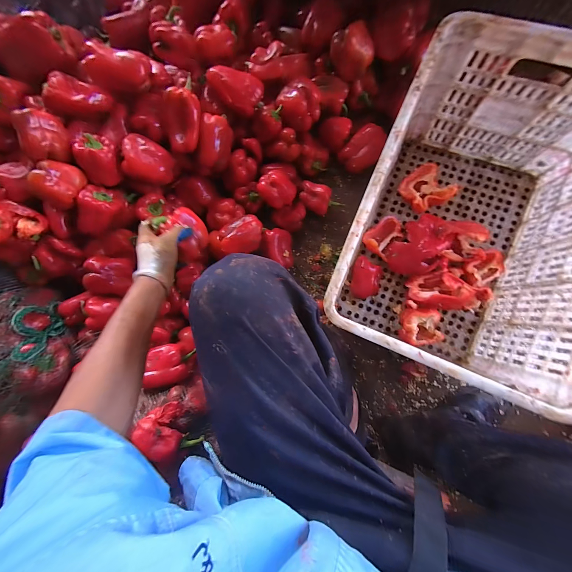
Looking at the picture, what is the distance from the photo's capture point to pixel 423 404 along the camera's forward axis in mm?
607

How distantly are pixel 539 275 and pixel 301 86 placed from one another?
60.5 cm

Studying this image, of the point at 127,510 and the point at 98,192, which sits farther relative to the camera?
the point at 98,192

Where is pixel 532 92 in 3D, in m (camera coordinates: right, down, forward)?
(0.412, -0.324, 0.446)

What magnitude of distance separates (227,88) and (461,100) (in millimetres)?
466

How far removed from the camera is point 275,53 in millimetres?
590

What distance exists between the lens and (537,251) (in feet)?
1.683

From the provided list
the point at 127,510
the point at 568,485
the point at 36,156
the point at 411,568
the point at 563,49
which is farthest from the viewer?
the point at 36,156

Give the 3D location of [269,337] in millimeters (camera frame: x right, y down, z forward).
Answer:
(-16, 51, 262)

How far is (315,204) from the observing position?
628 millimetres

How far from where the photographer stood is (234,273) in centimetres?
26.1

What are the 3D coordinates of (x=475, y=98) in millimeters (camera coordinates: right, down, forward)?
(353, -349, 496)

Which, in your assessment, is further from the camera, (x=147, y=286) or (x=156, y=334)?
(x=156, y=334)

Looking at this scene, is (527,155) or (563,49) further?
(527,155)

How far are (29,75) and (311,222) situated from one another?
2.239 ft

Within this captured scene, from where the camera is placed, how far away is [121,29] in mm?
639

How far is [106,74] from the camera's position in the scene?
0.536 metres

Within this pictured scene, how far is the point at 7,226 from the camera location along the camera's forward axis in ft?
1.878

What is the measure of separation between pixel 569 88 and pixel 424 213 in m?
0.273

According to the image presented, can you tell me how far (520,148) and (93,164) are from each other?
0.875 meters

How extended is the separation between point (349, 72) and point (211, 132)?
0.343 metres

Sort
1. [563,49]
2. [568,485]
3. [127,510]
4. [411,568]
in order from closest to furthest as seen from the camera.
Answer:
[127,510], [411,568], [568,485], [563,49]

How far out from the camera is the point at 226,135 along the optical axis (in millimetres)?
606
